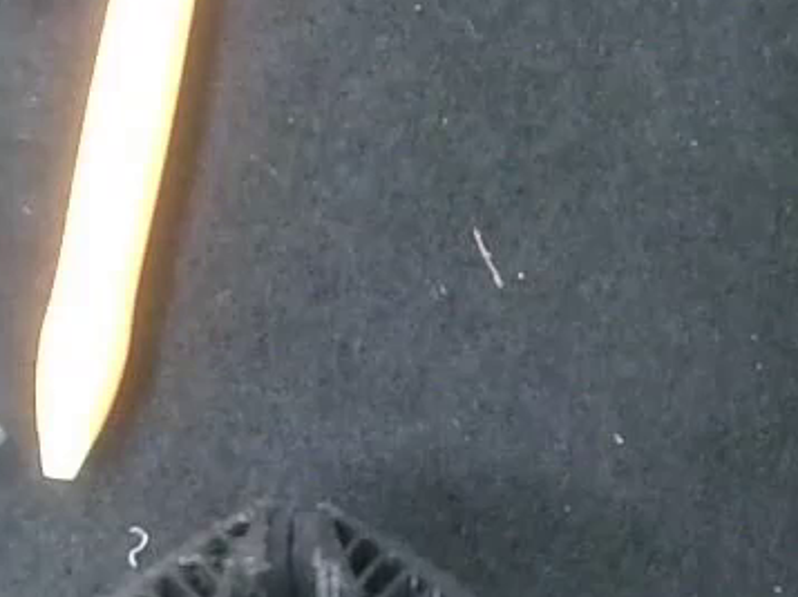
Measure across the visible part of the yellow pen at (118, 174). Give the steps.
Actual span ≈ 1.2 cm
Opposite edges: (74, 165), (166, 184)
Span in the image = sqrt((166 - 74)^2 + (184 - 165)^2) = 94 px
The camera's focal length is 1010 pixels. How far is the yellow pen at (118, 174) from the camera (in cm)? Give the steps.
Depth = focal length * actual span / span in the image = 1010 * 1.2 / 94 = 12.9 cm
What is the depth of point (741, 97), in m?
0.16
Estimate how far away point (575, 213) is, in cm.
15.3
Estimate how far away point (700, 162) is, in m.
0.16
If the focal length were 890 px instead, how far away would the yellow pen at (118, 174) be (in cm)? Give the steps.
Depth = focal length * actual span / span in the image = 890 * 1.2 / 94 = 11.4 cm
